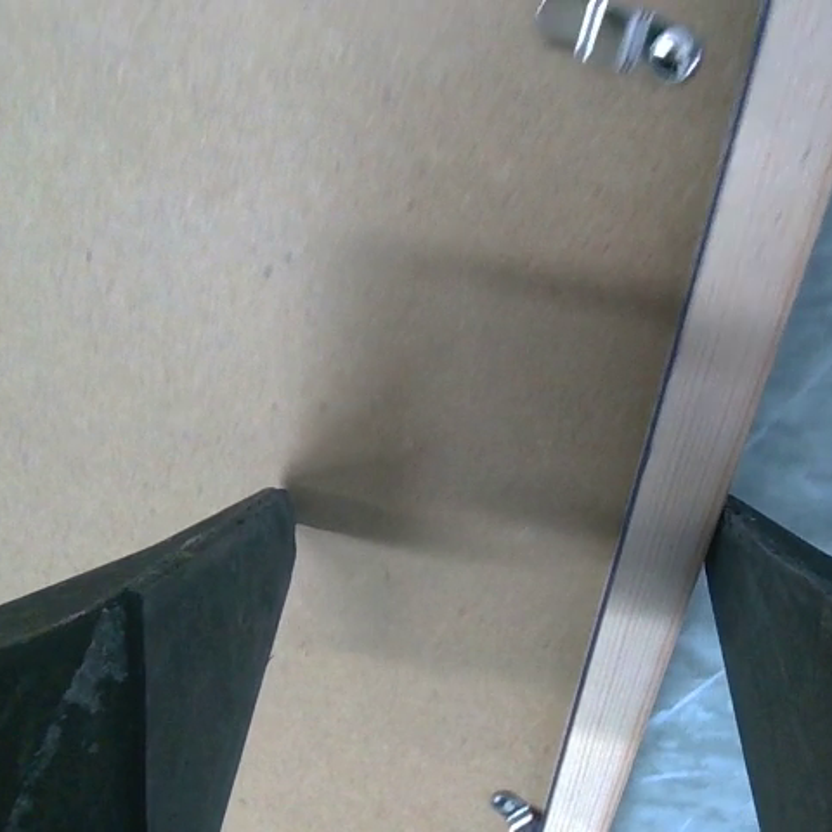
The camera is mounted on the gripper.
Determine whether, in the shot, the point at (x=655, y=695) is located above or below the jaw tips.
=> Below
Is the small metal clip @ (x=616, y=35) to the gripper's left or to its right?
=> right
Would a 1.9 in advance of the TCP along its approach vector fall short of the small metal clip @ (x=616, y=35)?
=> No
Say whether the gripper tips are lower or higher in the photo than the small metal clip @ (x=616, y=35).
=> Lower
